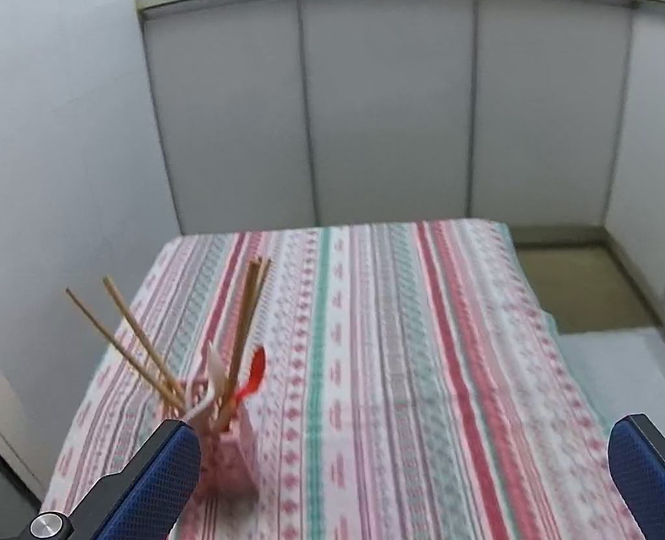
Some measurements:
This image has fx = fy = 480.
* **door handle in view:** no
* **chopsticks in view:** yes
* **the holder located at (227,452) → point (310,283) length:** 35.6 centimetres
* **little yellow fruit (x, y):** no little yellow fruit in view
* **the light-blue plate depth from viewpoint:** not in this picture
